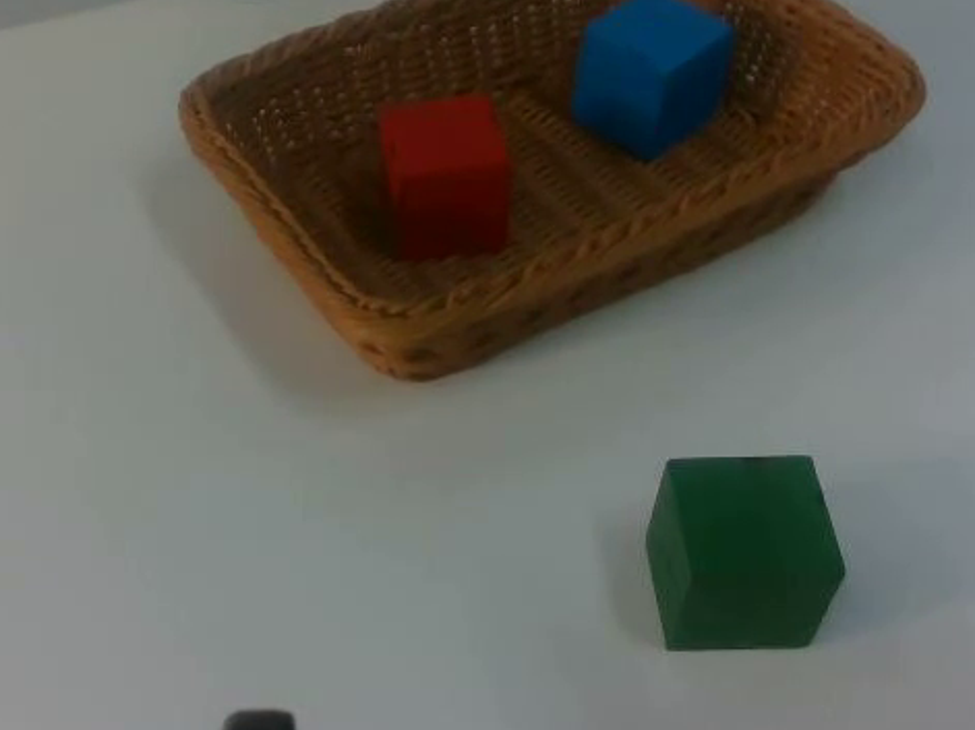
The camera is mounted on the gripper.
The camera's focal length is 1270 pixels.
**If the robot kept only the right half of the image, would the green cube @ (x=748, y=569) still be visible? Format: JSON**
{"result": "yes"}

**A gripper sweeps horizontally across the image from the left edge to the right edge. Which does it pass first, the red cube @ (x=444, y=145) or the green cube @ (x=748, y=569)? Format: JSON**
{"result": "the red cube"}

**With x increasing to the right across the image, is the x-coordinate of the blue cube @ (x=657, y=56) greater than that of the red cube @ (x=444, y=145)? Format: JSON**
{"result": "yes"}

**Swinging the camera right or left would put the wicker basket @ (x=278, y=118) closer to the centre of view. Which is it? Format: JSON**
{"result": "left"}

